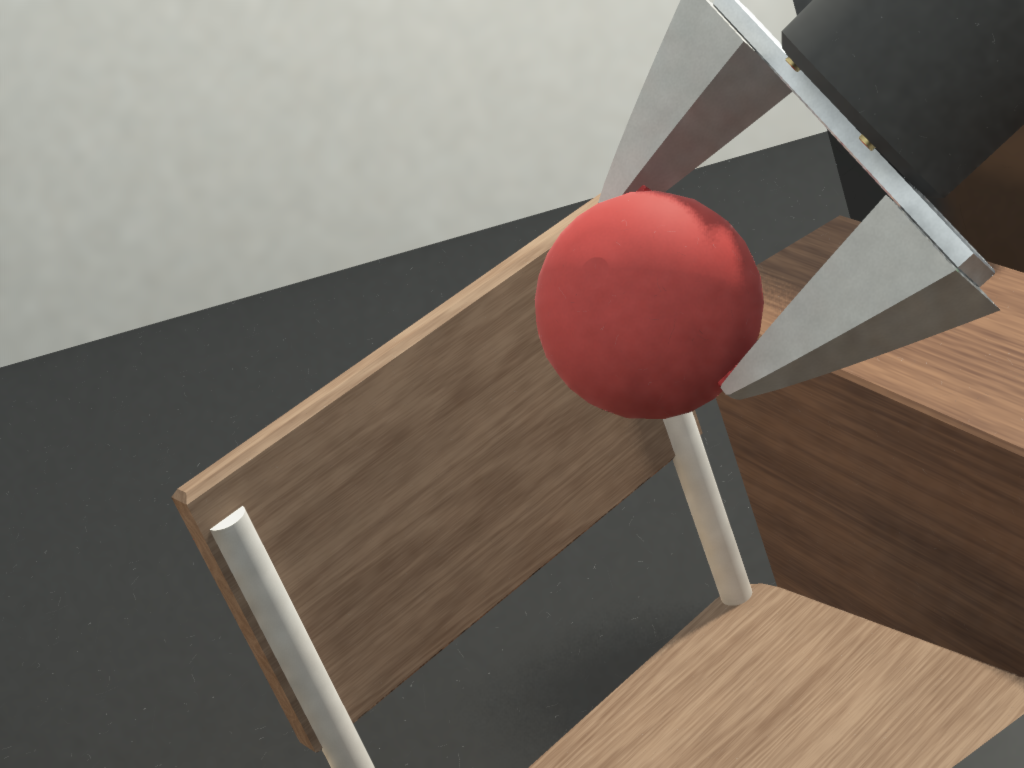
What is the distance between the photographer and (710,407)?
263.9 cm

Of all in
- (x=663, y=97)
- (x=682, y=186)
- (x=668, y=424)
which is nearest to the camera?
(x=663, y=97)

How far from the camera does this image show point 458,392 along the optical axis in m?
1.22

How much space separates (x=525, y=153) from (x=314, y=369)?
25.43 inches

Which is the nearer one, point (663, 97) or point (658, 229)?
point (658, 229)

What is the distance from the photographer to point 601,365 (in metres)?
0.45

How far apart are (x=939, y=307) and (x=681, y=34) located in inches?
4.39

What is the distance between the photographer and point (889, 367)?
1.39 metres

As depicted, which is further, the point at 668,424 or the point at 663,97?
the point at 668,424

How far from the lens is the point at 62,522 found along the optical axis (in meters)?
3.05

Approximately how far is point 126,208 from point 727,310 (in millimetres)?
3285

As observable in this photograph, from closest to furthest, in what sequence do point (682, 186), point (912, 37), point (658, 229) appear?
point (912, 37), point (658, 229), point (682, 186)

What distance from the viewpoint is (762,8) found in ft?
10.75

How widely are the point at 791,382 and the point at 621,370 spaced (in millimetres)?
46

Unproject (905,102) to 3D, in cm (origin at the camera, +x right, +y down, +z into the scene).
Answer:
(9.8, -7.0, 41.8)

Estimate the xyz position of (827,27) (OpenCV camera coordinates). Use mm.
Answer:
(81, -91, 427)

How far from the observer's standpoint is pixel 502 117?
3426mm

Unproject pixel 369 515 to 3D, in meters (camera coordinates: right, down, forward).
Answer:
(-0.102, 0.094, 1.194)

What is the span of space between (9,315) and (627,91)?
1468 millimetres

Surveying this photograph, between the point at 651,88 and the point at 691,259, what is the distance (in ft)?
0.21

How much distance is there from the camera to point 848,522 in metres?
1.54

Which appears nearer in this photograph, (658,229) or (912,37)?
(912,37)

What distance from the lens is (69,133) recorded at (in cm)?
350.6
